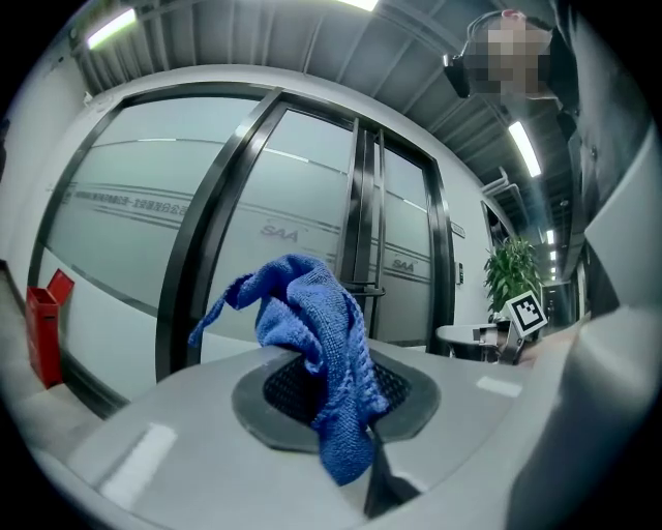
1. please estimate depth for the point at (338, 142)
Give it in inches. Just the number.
40.8
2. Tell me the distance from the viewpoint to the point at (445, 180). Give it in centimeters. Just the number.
142.7
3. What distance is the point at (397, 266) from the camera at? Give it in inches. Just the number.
40.0
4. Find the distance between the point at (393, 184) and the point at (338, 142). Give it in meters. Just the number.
0.556
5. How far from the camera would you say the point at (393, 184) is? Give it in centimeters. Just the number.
115.7
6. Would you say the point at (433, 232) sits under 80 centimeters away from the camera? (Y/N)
N
